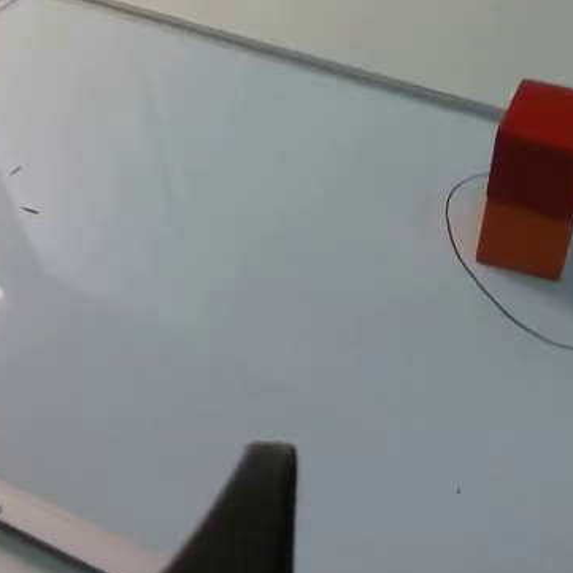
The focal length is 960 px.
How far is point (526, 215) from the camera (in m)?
0.519
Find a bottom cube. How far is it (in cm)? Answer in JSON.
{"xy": [524, 242], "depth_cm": 53.3}
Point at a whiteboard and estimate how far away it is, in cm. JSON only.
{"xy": [137, 246], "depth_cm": 57.1}
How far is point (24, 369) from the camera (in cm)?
50.6
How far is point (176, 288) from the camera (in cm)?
54.6
